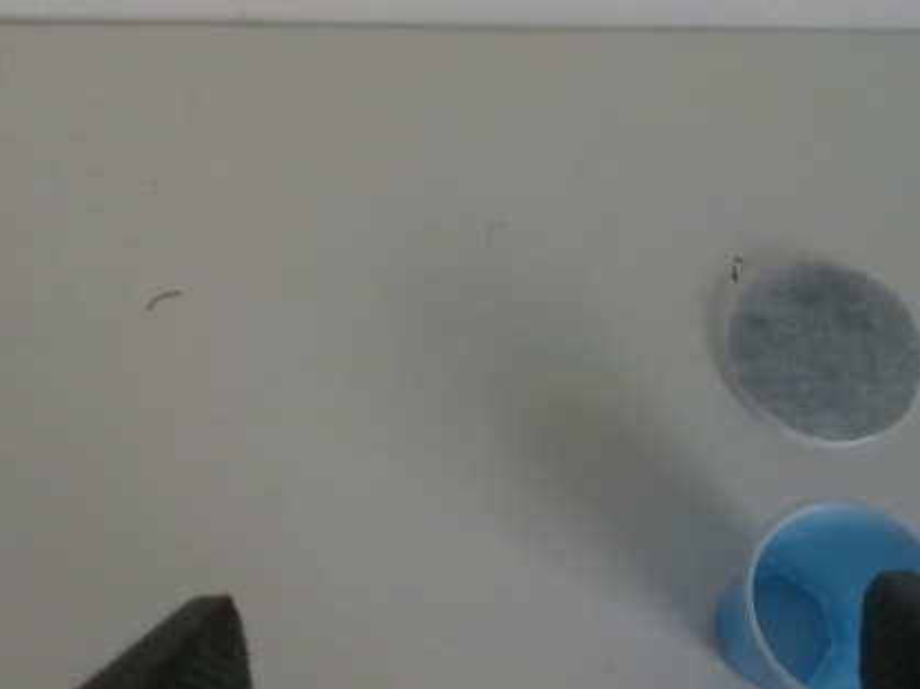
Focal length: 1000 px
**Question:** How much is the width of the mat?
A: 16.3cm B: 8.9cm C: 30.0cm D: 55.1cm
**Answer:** B

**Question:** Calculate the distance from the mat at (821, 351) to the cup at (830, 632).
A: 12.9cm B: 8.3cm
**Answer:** A

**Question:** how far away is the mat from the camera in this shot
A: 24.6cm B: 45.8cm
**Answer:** B

